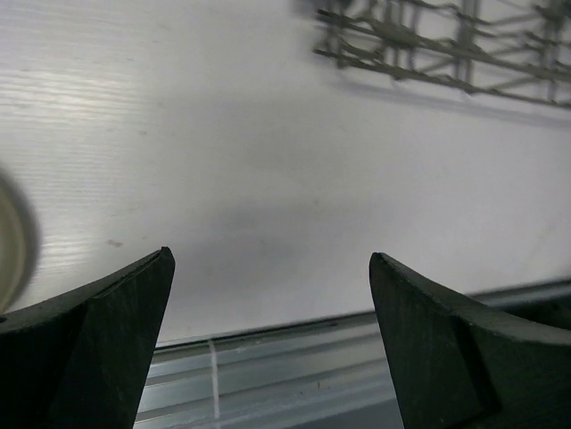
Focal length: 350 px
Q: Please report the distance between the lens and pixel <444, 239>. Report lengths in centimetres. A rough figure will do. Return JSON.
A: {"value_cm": 37}
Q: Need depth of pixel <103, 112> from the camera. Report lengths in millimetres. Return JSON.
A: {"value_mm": 243}
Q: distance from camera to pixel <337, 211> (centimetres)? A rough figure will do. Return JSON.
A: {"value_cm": 32}
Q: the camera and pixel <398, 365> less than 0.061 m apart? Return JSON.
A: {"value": false}
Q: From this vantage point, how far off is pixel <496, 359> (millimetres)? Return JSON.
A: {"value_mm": 60}
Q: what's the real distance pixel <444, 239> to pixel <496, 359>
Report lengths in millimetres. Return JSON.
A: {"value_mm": 334}
